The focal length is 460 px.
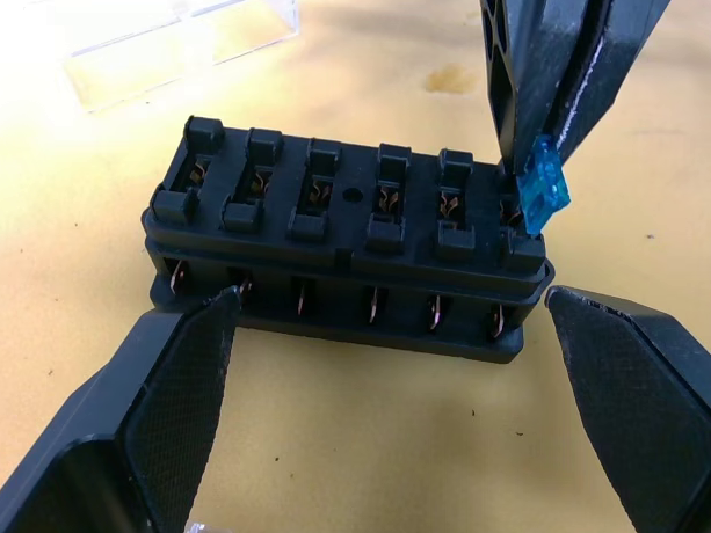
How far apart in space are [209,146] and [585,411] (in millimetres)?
106

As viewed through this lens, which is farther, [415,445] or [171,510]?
[415,445]

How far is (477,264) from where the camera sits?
10.5 centimetres

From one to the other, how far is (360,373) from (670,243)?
10.8cm

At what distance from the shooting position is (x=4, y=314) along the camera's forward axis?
12.4 cm

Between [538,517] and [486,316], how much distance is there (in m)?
0.047

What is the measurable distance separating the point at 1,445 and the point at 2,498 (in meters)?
0.073

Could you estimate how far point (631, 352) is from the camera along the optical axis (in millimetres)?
73

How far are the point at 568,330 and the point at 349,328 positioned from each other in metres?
0.052

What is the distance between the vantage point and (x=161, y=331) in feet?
0.232

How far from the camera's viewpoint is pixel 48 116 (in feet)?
0.549

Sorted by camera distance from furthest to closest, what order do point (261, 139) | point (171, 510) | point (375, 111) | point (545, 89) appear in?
point (375, 111) > point (261, 139) > point (545, 89) > point (171, 510)

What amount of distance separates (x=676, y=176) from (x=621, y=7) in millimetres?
106

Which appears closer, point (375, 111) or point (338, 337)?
point (338, 337)

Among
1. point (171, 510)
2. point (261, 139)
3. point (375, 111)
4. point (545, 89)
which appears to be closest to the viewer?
point (171, 510)

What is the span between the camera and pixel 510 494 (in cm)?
10.4

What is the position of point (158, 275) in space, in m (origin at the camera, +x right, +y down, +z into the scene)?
(-0.053, 0.002, 0.123)

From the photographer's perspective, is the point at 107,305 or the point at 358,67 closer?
the point at 107,305

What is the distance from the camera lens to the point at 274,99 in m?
0.175

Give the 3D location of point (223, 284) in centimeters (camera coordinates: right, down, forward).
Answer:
(-3.4, 0.5, 11.9)

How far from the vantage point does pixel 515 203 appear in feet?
0.369

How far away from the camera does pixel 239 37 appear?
19.0 cm

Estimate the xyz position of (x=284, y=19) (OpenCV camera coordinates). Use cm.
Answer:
(-3.1, -10.9, 20.0)
